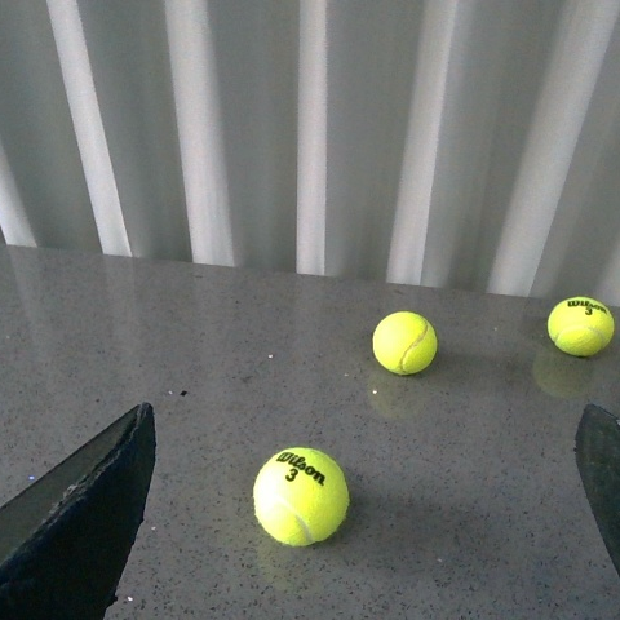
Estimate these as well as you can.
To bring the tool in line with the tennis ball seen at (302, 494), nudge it left.
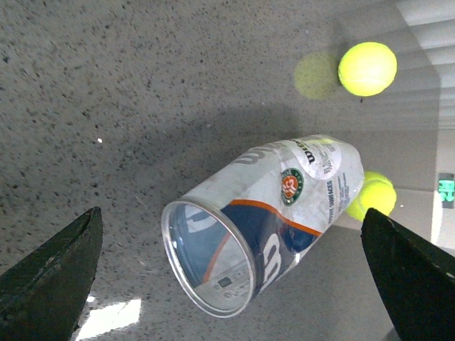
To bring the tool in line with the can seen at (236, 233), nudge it right.
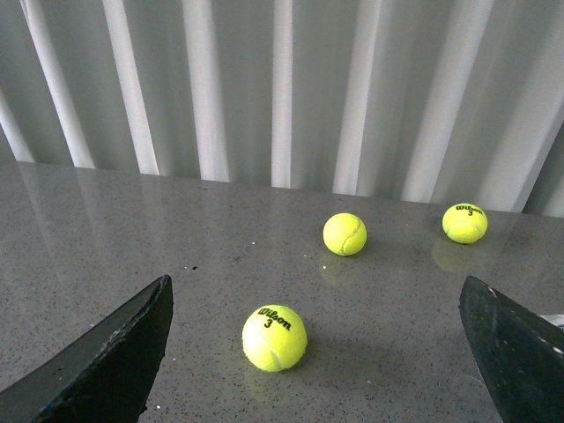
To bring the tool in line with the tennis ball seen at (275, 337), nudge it left.
